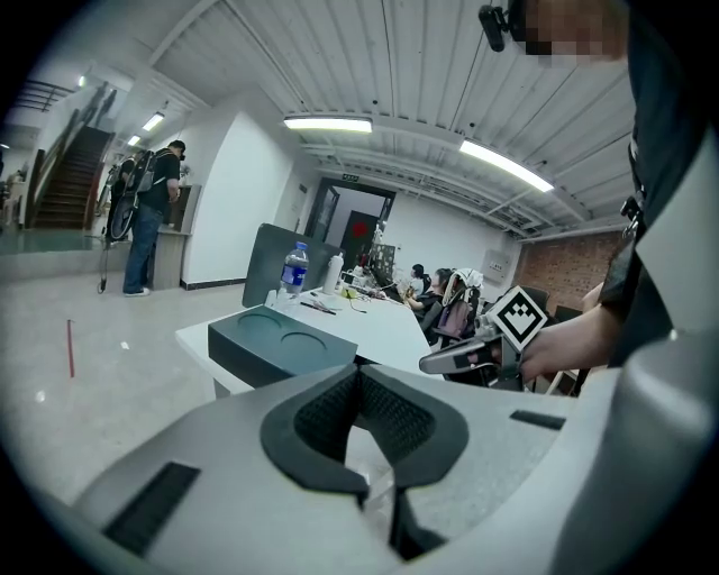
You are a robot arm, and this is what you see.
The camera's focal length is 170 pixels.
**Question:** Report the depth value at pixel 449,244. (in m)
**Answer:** It's roughly 3.428 m from the lens.

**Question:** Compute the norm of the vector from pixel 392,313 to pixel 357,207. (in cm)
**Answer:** Around 353.8 cm, point to point.

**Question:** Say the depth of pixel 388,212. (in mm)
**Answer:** Looks like 3652 mm.

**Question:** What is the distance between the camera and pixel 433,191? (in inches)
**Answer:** Estimated at 119.1 in.

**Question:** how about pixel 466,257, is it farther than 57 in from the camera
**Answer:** Yes.

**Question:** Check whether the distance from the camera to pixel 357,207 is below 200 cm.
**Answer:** No.

